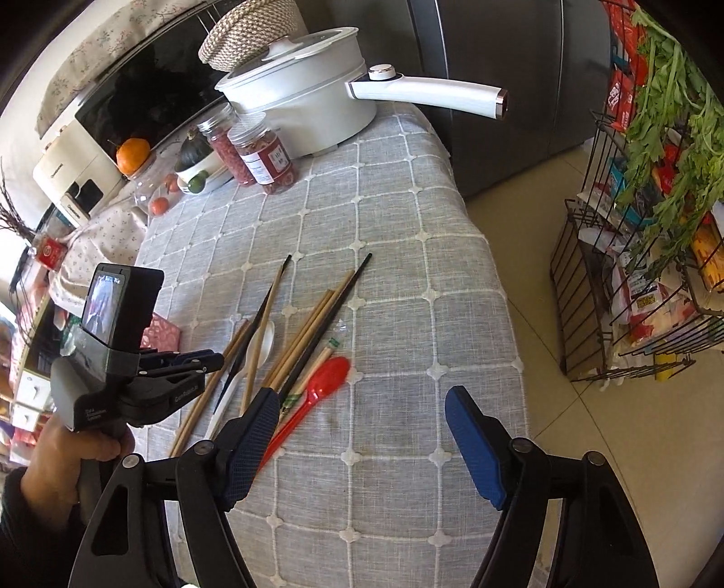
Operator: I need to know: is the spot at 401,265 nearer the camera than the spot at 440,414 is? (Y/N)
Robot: N
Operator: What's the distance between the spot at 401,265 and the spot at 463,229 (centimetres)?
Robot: Approximately 8cm.
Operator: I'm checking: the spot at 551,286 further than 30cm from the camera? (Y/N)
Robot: Y
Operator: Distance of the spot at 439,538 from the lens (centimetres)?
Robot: 16cm from the camera.
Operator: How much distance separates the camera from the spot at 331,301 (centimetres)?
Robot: Its depth is about 27cm.
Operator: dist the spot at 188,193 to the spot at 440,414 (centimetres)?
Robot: Just about 54cm.
